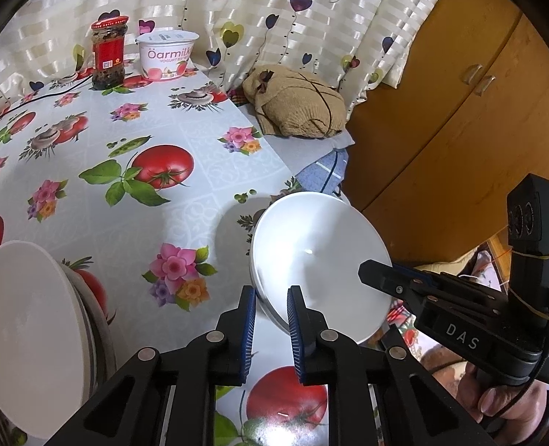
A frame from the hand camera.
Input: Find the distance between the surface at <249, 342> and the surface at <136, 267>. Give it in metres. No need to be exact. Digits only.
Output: 0.12
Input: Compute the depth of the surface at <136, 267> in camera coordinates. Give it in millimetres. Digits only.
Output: 152
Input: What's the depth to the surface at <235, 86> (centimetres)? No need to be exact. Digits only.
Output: 55
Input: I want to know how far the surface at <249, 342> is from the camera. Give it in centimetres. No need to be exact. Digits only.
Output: 8
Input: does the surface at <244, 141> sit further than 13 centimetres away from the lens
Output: Yep.
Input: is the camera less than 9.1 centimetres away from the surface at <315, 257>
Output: Nope.
